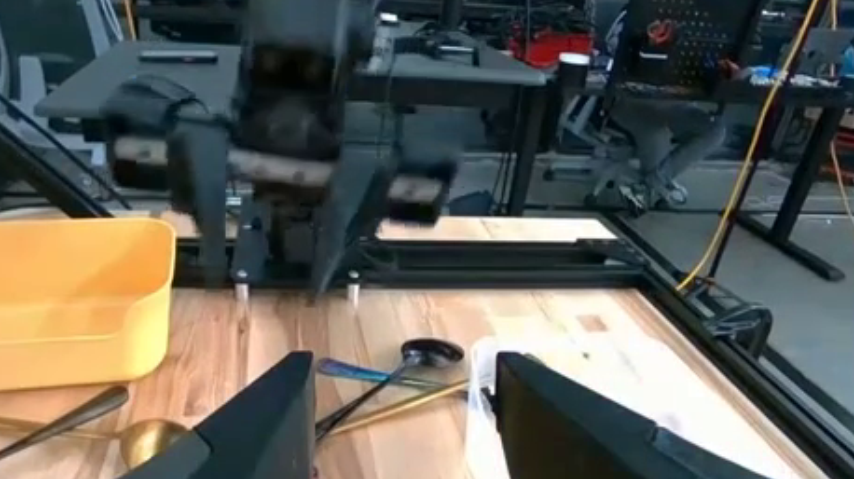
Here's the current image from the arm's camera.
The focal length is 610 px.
Teleop check: in the wrist view, should I jog up or down to line up with the utensil @ (110, 399), and how far? Reply in plain English.
Move 18.2 cm down.
Determine whether the utensil @ (110, 399) is positioned to the right of the gripper in the frame.
no
Ignoring left-right and up-down, how far ahead of the fingers along the gripper's pointing direction is the utensil @ (110, 399)? Reply in plain English.
Approx. 27.3 cm.
